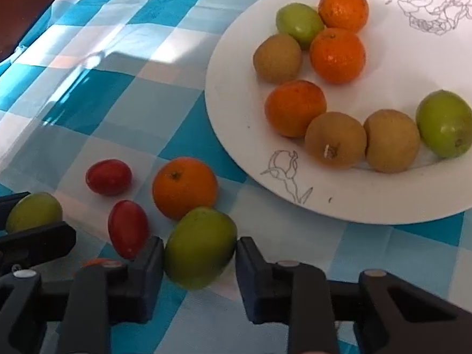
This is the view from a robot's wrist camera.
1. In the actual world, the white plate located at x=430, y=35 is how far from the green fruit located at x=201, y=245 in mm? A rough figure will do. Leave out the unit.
199
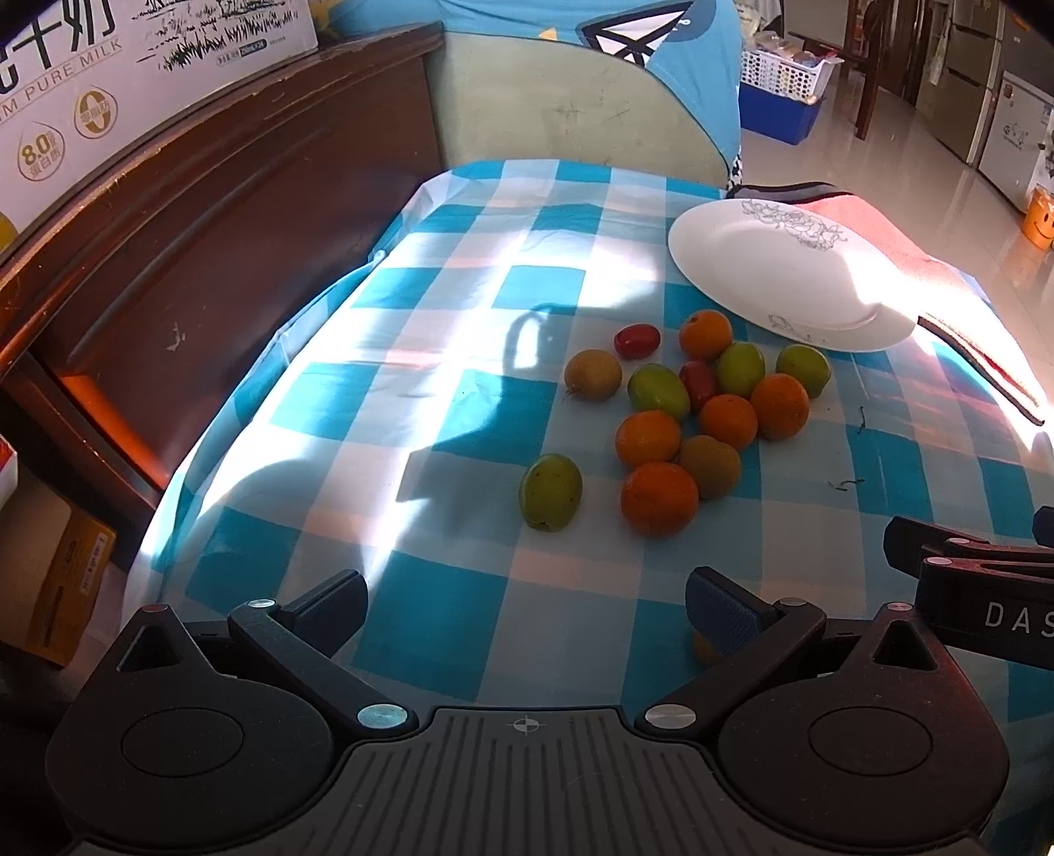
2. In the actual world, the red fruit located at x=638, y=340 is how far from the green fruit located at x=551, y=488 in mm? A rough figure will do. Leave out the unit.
114
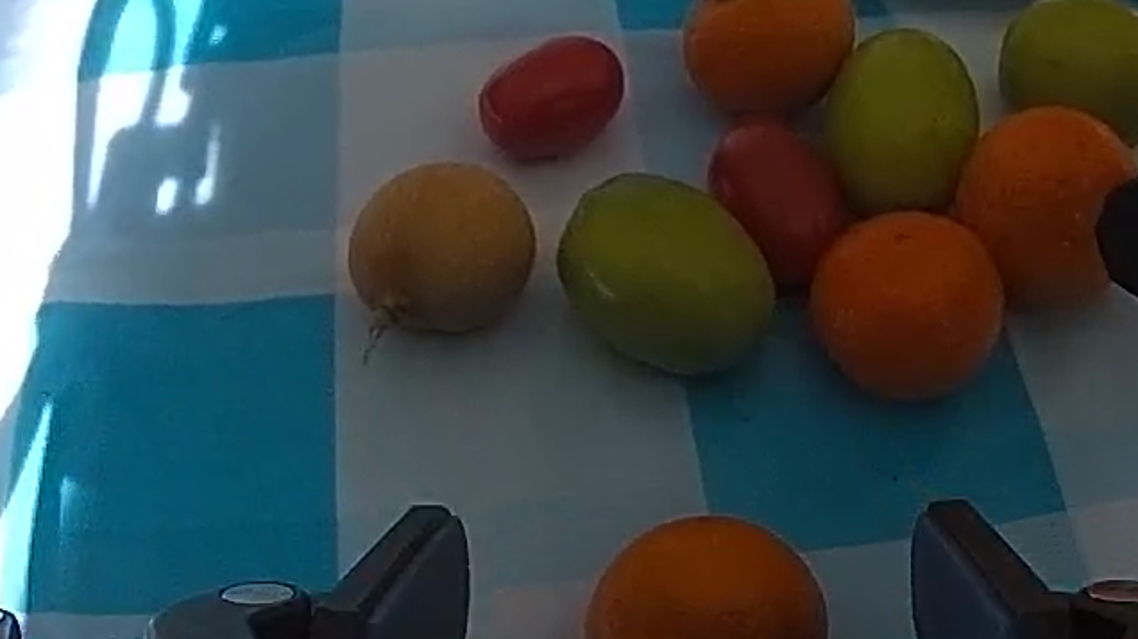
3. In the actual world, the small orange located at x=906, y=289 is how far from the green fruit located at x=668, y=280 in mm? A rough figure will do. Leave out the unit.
36
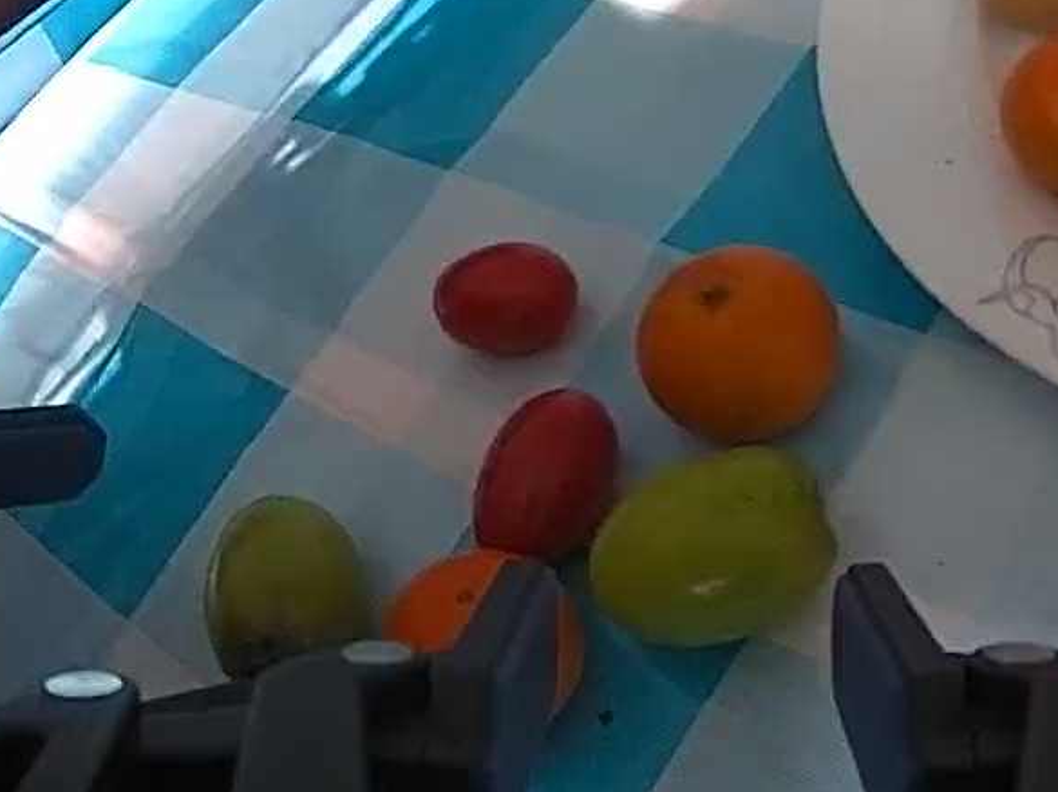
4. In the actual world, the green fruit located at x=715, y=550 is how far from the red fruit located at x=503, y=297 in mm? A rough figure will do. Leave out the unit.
74
